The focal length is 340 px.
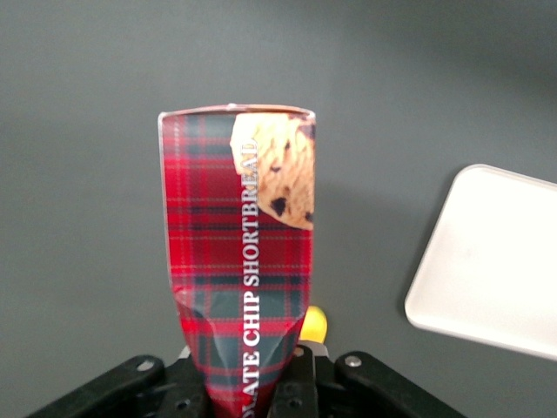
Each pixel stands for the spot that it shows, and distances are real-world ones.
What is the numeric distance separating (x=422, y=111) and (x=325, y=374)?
1.374 ft

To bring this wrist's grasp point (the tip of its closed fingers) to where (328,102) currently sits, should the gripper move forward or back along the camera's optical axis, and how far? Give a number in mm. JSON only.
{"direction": "forward", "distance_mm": 277}

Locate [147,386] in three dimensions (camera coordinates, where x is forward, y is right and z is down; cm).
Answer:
(10.3, -4.1, 5.3)

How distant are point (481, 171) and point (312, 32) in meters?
0.294

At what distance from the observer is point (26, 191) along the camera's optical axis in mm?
471

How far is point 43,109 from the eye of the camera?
443 millimetres

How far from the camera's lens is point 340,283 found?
50.7 cm

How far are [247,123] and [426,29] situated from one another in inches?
17.10

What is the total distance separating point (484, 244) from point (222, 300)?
0.503m

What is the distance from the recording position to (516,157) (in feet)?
1.503

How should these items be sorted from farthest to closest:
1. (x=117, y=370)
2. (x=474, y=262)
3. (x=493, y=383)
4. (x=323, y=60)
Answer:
(x=493, y=383), (x=474, y=262), (x=323, y=60), (x=117, y=370)

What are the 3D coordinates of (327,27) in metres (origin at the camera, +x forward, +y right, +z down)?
(0.418, 0.058, -0.231)

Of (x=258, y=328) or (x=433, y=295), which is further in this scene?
(x=433, y=295)

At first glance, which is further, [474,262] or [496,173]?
[474,262]

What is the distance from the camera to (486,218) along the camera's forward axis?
0.479m

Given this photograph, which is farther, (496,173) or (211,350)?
(496,173)

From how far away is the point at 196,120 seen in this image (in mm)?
87

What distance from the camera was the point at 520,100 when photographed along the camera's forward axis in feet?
1.442

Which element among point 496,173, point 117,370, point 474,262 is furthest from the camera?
point 474,262

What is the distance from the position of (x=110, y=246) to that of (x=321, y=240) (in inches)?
12.17

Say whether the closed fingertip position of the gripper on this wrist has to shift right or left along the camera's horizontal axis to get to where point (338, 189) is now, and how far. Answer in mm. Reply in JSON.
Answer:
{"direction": "right", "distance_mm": 92}

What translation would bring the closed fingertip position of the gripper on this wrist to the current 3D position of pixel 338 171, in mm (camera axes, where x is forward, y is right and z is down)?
(300, 90, -109)

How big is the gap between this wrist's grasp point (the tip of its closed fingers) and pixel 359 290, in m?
0.375

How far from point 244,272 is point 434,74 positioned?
441 mm

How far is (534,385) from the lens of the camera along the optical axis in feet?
1.805

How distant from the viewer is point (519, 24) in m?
0.417

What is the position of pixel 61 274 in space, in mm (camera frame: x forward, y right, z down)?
(505, -331, 92)
